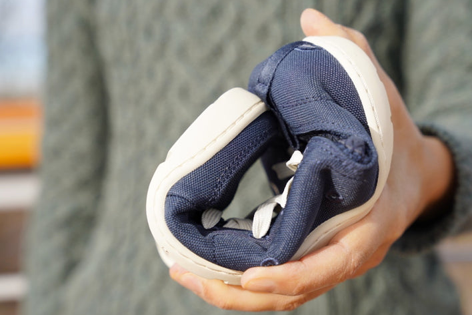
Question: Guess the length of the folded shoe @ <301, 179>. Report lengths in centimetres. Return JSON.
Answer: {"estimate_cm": 12.2}

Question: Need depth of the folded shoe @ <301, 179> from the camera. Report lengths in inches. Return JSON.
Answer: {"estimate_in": 10.4}

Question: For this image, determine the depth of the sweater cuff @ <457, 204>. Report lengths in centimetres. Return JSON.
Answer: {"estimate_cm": 38.8}

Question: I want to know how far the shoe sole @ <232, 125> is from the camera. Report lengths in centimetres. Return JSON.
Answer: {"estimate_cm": 27.5}

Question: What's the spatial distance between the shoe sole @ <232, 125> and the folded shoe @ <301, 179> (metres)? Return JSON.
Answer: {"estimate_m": 0.039}

